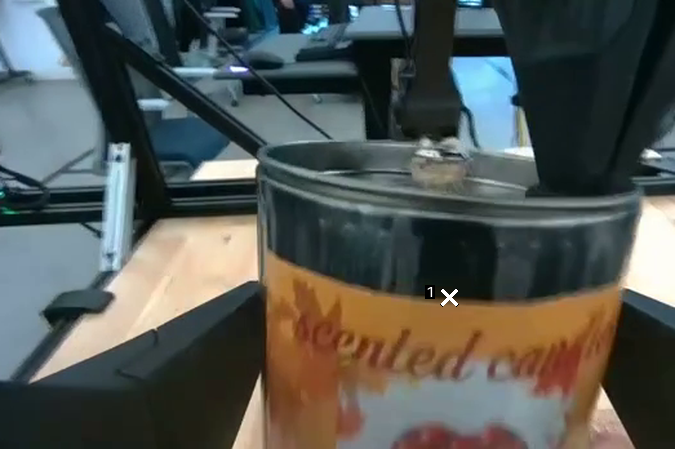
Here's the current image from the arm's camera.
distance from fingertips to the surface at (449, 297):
4.8 cm.
